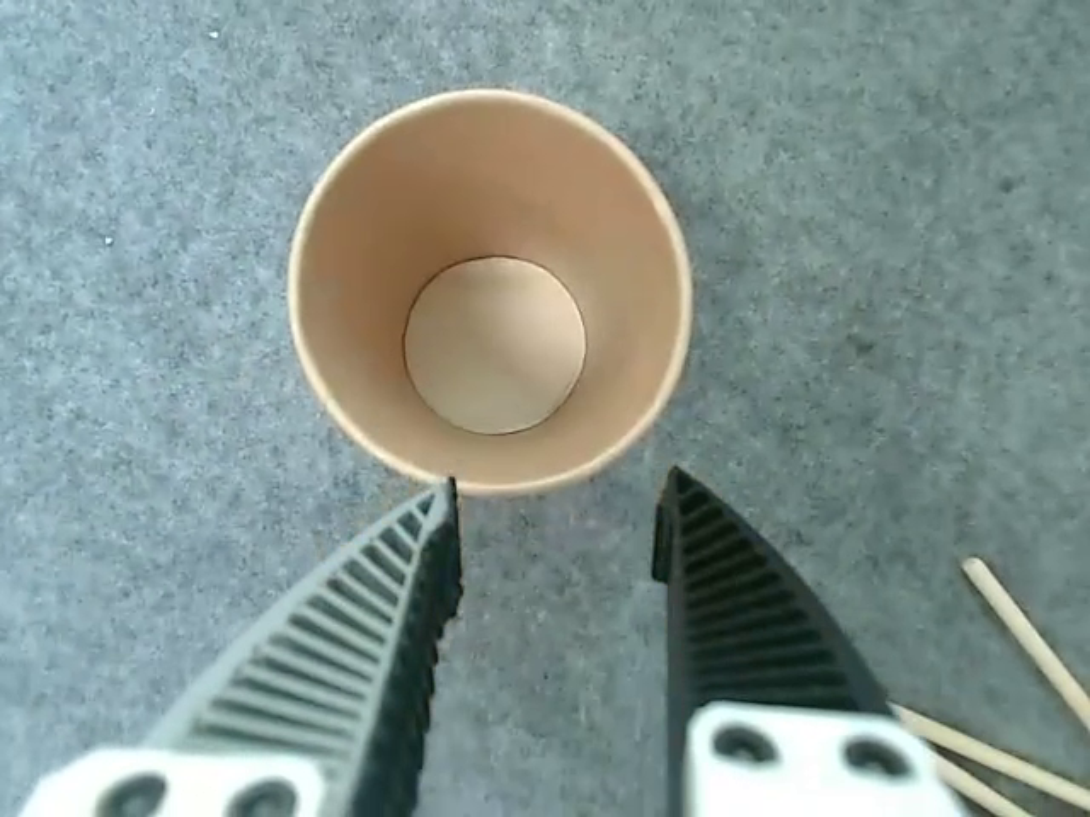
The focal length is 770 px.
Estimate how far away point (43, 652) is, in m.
0.22
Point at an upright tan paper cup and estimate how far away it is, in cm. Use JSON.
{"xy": [491, 290], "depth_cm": 22.4}
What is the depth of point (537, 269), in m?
0.23
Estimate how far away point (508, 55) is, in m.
0.23
